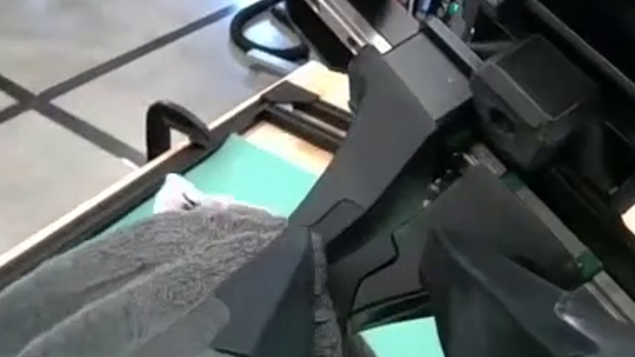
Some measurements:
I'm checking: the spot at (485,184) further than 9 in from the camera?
nope
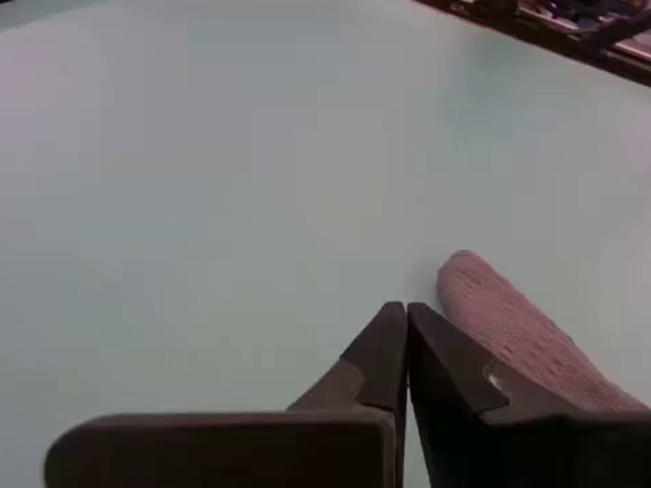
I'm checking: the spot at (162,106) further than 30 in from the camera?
nope
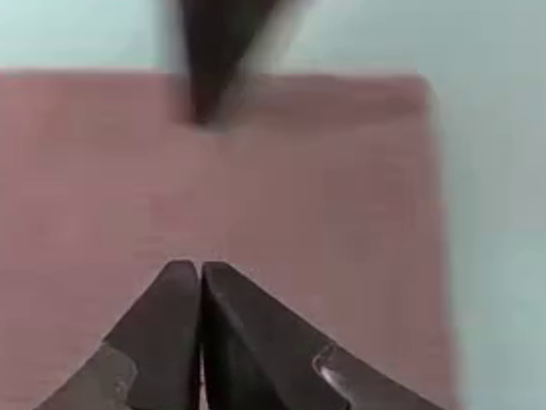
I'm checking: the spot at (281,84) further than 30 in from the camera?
nope
